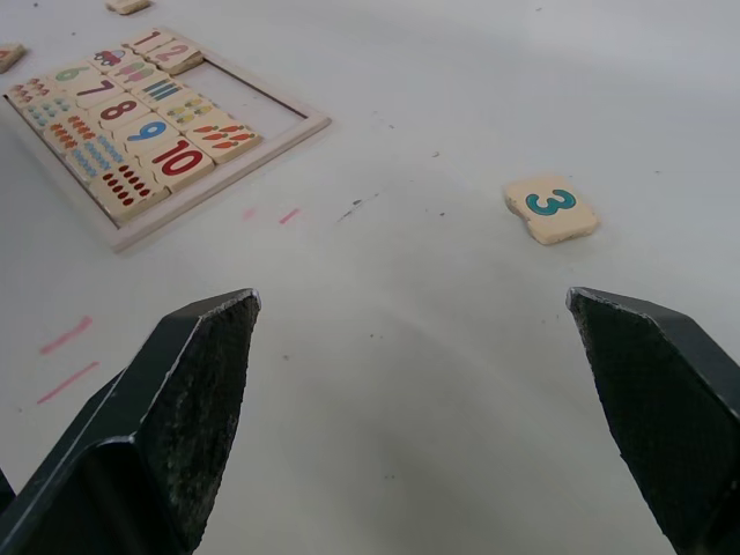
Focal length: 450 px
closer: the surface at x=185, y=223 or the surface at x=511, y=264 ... surface at x=511, y=264
